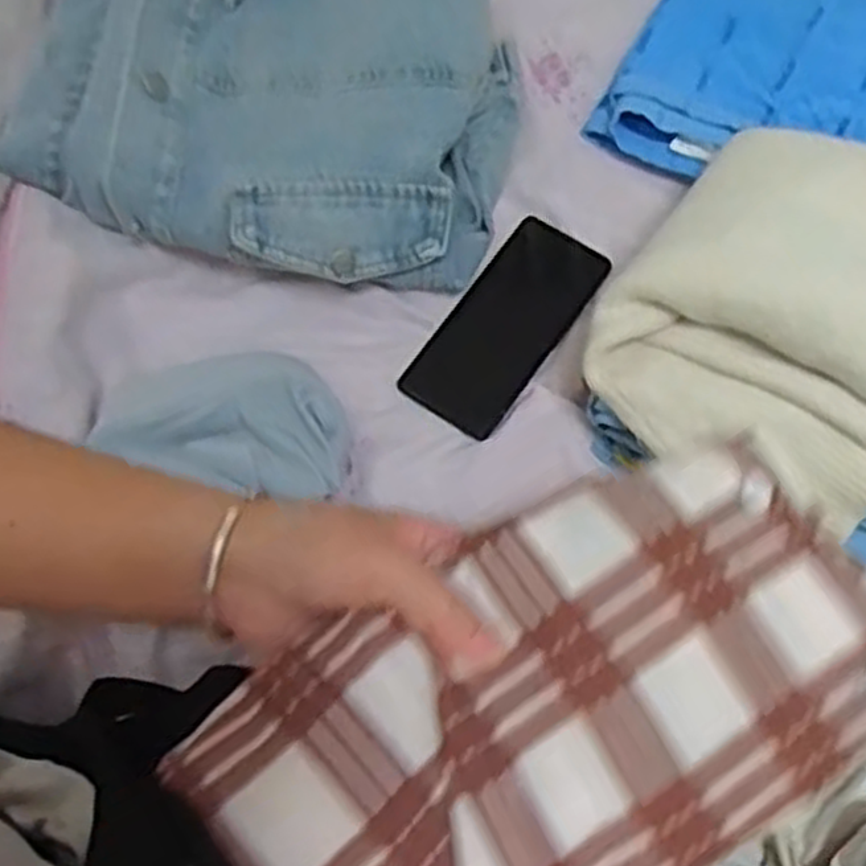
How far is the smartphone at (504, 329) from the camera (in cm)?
66.0
